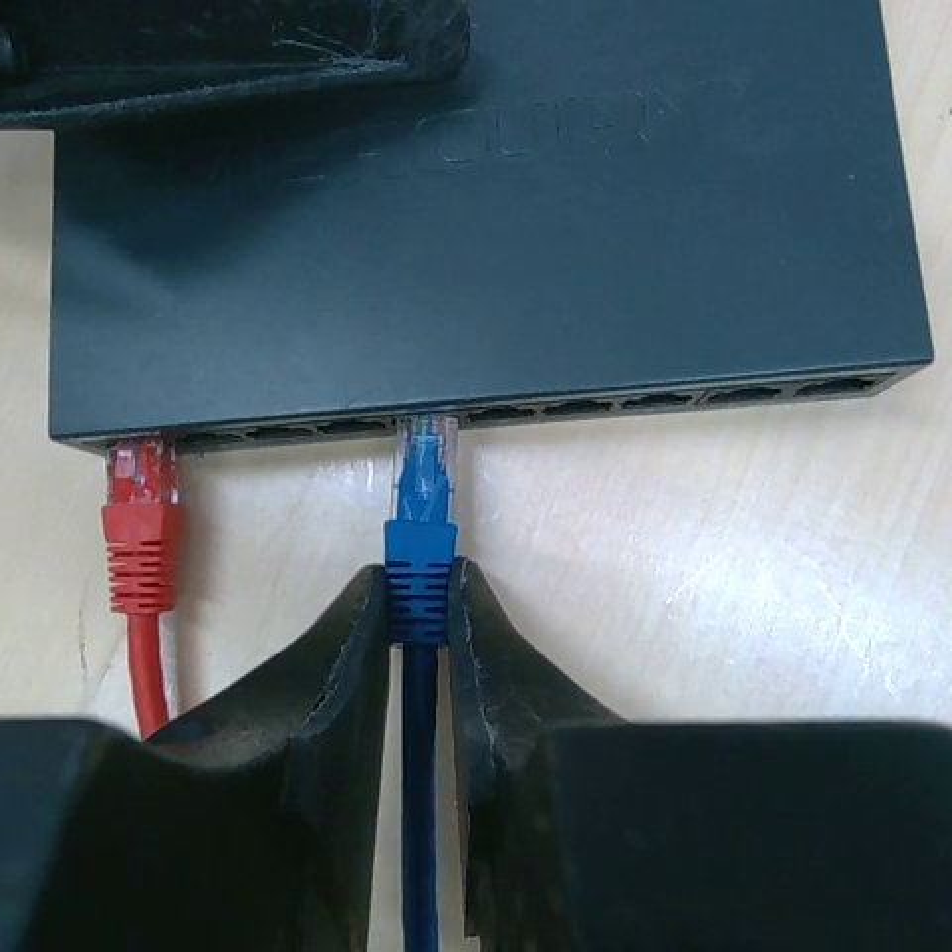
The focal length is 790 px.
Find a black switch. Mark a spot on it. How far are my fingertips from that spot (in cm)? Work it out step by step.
Where the fingertips would meet: pixel (420, 583), depth ≈ 14.9 cm
Black switch: pixel (484, 221), depth ≈ 14.2 cm
Ahead = object depth - fingertip depth = 14.2 - 14.9 = -0.7 cm
Right of the fingertips ≈ 1.2 cm
Down from the fingertips ≈ -6.7 cm
Straight-line distance = sqrt(ahead^2 + right^2 + down^2) = sqrt((-0.7)^2 + 1.2^2 + (-6.7)^2) = 6.8 cm
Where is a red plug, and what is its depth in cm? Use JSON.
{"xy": [141, 520], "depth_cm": 14.8}
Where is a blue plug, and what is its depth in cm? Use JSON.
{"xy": [421, 520], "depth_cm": 14.3}
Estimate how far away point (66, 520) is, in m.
0.17
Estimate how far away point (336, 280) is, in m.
0.14
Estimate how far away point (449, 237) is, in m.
0.14
